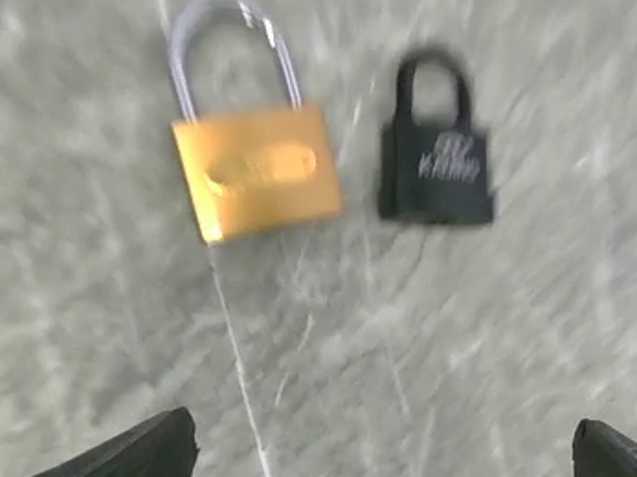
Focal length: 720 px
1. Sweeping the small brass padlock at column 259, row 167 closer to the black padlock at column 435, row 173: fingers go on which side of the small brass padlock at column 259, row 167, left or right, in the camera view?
Left.
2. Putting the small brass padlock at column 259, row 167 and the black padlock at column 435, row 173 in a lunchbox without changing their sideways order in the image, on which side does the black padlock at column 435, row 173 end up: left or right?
Right.
